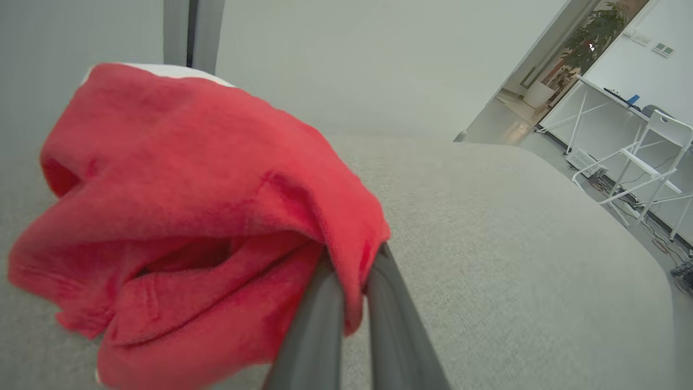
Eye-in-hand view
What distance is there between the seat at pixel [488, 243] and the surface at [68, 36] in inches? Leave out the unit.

23.3

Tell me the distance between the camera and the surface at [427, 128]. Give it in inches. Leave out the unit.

37.0

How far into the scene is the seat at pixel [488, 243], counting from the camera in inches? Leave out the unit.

11.1

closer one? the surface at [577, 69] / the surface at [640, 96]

surface at [640, 96]

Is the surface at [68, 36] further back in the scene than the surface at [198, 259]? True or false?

true

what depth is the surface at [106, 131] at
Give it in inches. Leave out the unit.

4.3

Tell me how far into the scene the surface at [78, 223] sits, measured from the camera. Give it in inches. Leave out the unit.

3.6

